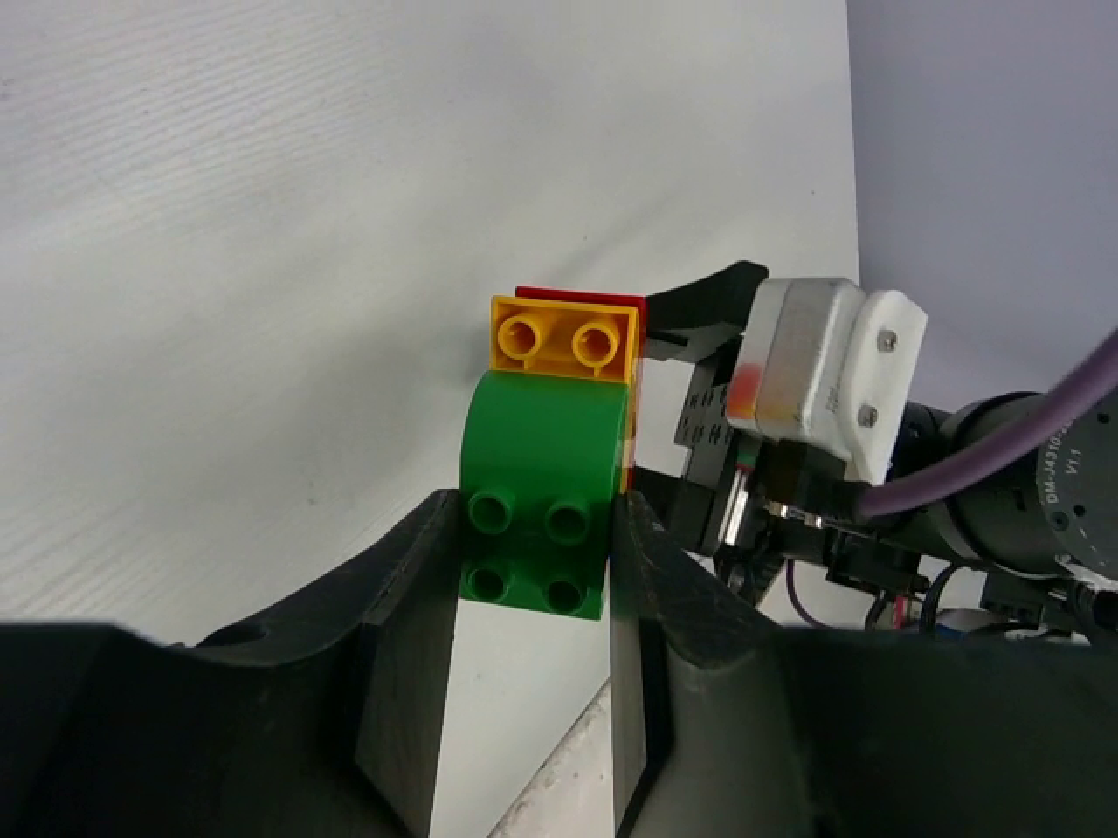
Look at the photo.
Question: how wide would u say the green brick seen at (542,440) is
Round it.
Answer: Roughly 3 cm.

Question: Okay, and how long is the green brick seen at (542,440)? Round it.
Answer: Roughly 5 cm.

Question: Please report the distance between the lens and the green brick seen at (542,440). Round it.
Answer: Roughly 14 cm.

